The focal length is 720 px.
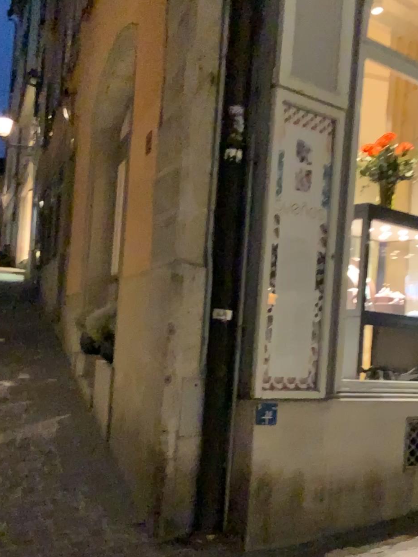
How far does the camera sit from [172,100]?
409 centimetres

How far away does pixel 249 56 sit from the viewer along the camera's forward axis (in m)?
3.89

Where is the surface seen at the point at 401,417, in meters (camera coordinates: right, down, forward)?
(1.21, 0.87, 4.43)

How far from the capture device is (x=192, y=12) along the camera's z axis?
13.0 ft

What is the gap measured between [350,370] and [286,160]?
141 cm

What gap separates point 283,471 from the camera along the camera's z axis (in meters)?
3.74

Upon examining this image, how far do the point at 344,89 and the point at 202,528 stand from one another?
8.18 ft

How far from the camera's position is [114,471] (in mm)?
4515

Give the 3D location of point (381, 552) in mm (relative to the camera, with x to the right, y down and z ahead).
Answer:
(901, 1431, 3649)

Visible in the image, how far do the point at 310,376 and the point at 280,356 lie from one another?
259mm

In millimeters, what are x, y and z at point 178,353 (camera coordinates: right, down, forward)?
(-156, 387, 3702)

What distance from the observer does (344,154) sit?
4.02m

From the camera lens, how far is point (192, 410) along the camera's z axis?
3696 millimetres

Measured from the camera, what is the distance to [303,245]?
3.90 metres

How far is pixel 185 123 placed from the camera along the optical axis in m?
3.94
